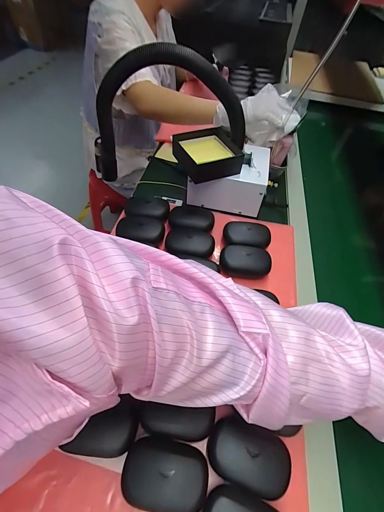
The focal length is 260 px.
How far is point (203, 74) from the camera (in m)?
0.442
